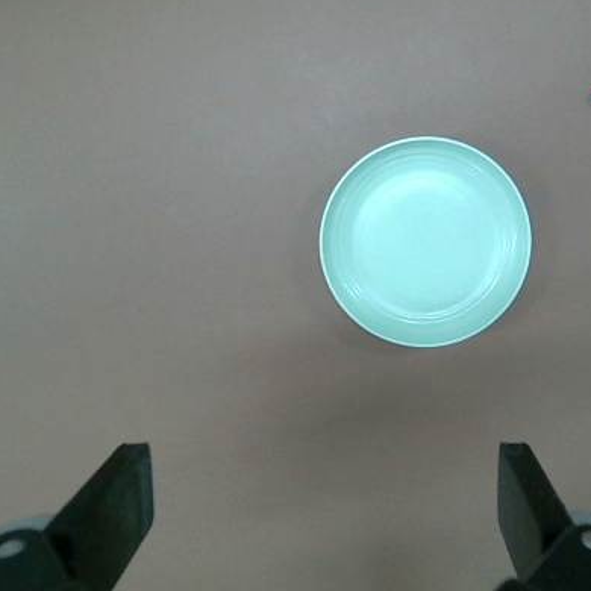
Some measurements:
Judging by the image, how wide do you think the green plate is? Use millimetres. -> ~198 millimeters.
